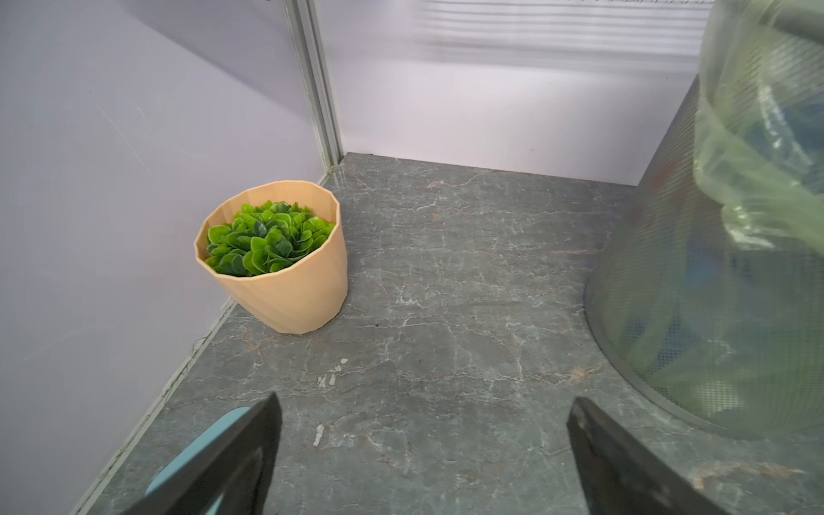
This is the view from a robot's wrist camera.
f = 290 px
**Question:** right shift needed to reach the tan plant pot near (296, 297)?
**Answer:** No

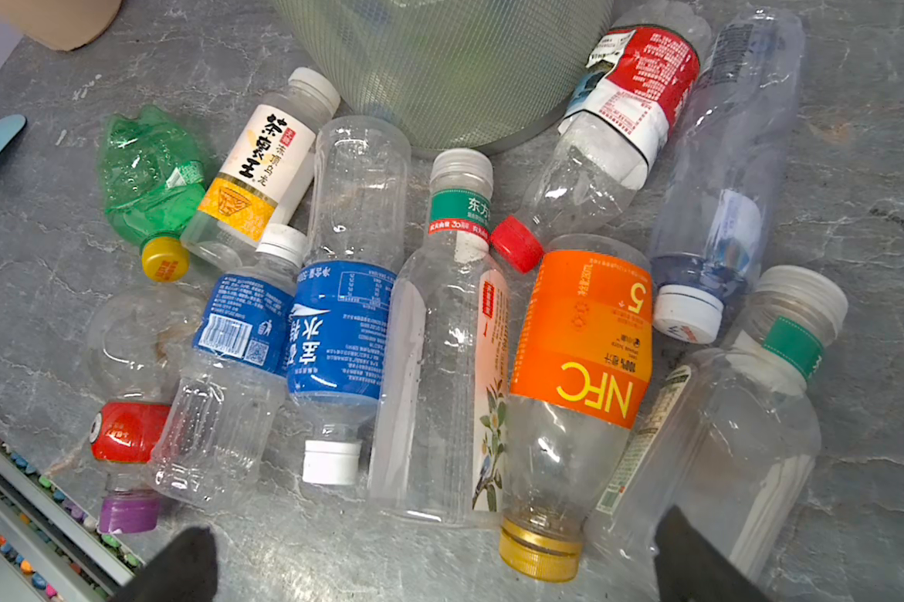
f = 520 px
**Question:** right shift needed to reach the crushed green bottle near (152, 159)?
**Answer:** No

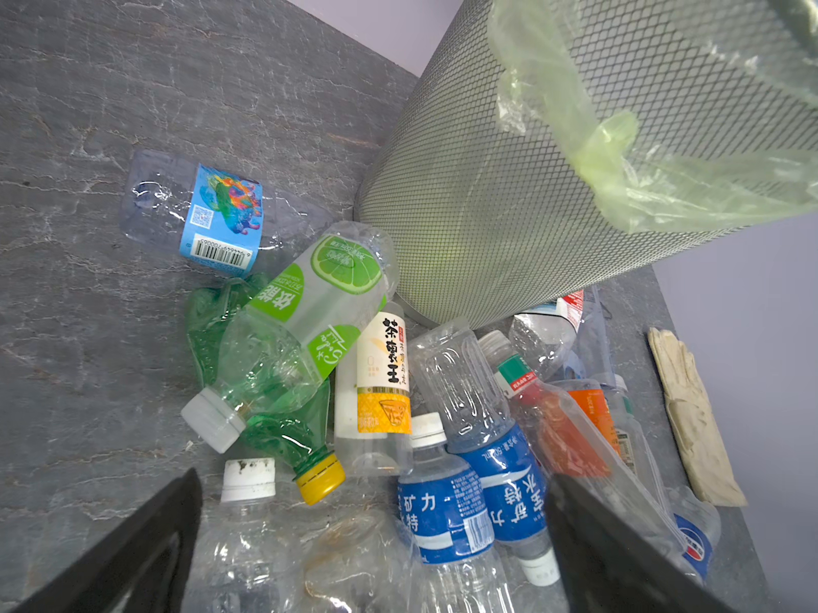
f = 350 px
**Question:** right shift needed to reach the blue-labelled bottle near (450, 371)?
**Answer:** Yes

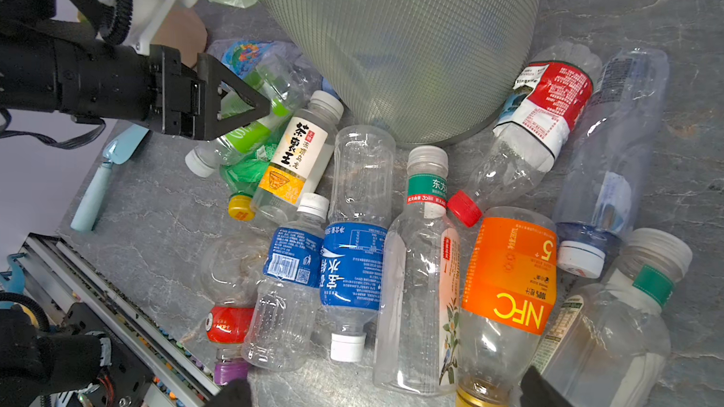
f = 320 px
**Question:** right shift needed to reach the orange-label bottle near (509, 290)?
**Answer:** Yes

